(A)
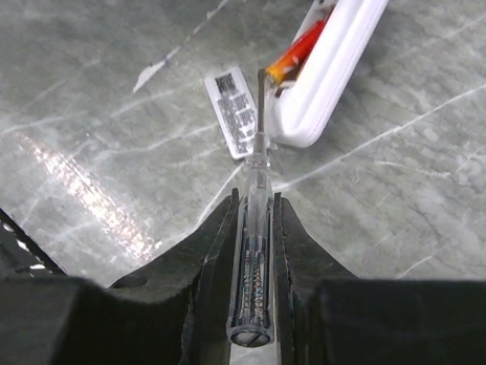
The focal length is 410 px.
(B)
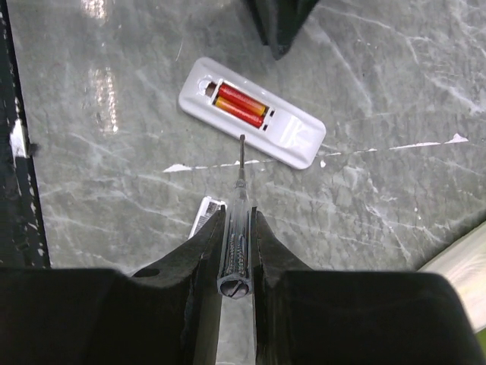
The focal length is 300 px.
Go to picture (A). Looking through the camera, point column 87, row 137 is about 25.1 cm away.
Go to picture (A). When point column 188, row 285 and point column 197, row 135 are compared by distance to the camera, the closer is point column 188, row 285.
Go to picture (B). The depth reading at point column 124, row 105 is 25.4 cm.
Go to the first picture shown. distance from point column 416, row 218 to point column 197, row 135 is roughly 13.9 cm
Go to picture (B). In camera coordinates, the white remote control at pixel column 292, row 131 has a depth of 27.4 cm.
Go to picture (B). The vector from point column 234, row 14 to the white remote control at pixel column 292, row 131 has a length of 11.6 cm.
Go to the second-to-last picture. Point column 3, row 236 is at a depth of 24.5 cm.
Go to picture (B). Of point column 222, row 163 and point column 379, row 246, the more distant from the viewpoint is point column 379, row 246.
